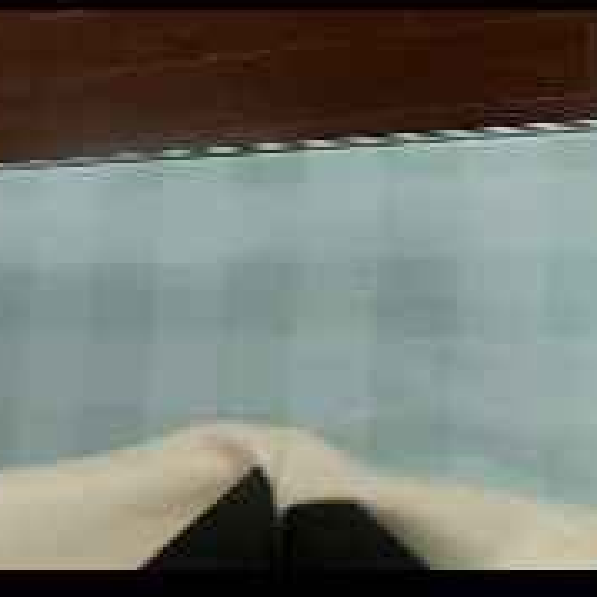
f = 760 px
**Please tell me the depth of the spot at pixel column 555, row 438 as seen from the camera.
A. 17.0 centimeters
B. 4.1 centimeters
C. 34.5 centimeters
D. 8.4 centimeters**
C

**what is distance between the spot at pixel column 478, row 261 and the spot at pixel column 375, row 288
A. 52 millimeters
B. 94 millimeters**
A

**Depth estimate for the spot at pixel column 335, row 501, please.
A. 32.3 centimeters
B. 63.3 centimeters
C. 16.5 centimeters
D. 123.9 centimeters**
C

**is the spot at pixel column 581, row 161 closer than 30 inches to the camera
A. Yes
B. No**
A

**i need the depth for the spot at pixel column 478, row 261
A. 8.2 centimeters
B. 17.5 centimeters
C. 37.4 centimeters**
C

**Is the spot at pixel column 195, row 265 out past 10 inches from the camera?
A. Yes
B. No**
A

